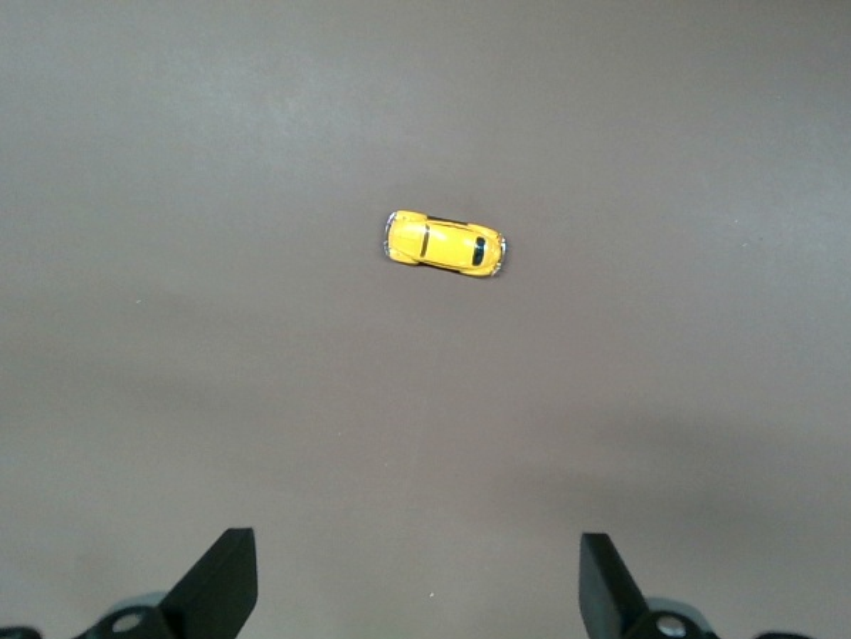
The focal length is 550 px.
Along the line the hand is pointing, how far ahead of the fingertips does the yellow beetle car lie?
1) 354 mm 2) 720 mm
1
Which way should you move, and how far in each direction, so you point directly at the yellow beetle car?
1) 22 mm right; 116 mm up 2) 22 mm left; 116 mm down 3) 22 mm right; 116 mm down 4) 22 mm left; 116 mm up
4
